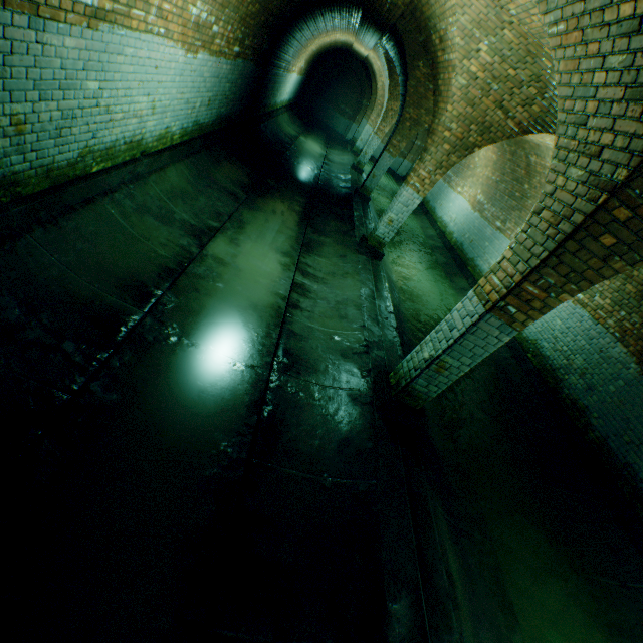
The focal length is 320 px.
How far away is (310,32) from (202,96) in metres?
8.74

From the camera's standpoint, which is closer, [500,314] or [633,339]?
[500,314]

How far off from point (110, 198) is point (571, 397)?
940 centimetres

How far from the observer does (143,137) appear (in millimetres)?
4957

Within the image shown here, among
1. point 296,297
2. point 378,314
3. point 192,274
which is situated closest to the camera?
point 192,274

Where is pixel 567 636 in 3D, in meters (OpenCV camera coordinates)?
(2.91, 3.73, 3.81)

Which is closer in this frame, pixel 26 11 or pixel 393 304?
pixel 26 11

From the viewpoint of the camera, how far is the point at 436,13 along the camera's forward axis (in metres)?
5.36

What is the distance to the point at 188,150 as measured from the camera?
674cm

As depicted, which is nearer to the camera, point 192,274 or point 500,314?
point 500,314

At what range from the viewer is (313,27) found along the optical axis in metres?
11.5

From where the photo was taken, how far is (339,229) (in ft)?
30.1

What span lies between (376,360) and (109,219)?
4.21 metres

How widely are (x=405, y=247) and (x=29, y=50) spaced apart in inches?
457

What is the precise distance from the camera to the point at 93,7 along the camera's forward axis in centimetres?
295

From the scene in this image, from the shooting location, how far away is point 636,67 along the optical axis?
6.98ft

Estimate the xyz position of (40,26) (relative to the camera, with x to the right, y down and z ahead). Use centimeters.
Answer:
(-225, -236, 257)

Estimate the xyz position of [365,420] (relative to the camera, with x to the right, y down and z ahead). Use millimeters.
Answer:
(537, 1216, 3951)

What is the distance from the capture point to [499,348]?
8.87 m

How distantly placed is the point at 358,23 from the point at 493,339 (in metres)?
12.9

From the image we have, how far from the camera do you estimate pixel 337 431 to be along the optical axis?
12.5 feet

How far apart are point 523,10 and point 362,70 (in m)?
22.0

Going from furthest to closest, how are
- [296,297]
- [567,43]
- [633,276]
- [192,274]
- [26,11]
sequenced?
1. [633,276]
2. [296,297]
3. [192,274]
4. [567,43]
5. [26,11]
